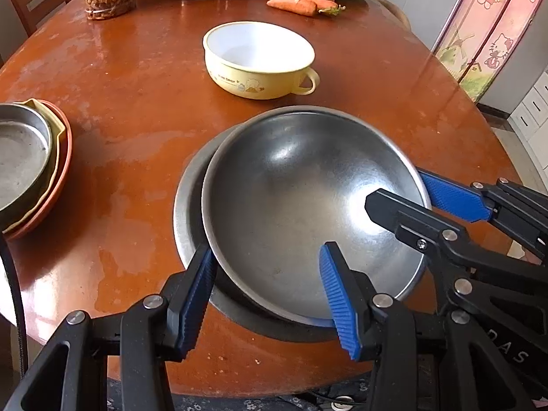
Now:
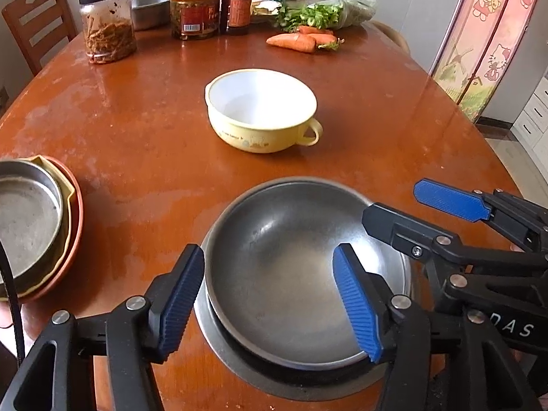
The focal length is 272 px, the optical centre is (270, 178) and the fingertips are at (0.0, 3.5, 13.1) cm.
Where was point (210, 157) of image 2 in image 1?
[203, 102]
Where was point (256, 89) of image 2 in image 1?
[254, 40]
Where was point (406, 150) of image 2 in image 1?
[403, 115]
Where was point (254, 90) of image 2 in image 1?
[252, 41]
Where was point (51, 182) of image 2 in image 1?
[42, 123]
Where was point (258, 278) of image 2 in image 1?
[257, 215]
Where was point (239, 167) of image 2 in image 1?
[233, 111]
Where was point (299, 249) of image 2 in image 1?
[301, 186]
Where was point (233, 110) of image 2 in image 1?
[230, 56]
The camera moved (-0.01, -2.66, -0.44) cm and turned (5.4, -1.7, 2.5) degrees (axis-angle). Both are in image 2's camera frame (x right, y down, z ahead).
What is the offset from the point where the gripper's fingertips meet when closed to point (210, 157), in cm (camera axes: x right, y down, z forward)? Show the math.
Same point in image 1: (203, 102)
Lens distortion: too large to triangulate
Depth ~ 26.7 cm
Right of the camera = (x - centre x) * depth / focal length = (210 - 270) * 26.7 / 272 = -5.9 cm
Down from the camera = (y - centre y) * depth / focal length = (157 - 178) * 26.7 / 272 = -2.1 cm
Offset = (right, down, depth) - fingertips = (-5.9, -2.1, 26.7) - (0.0, 3.5, 13.1) = (-5.9, -5.6, 13.6) cm
Between the fingers? no
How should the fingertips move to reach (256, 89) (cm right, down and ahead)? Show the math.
Same point in image 1: (254, 40)
Lens distortion: too large to triangulate
Depth ~ 30.9 cm
Right of the camera ~ -1.6 cm
Down from the camera ~ -10.5 cm
Offset = (right, down, depth) - fingertips = (-1.6, -10.5, 30.9) - (0.0, 3.5, 13.1) = (-1.6, -14.0, 17.8) cm
Between the fingers? no
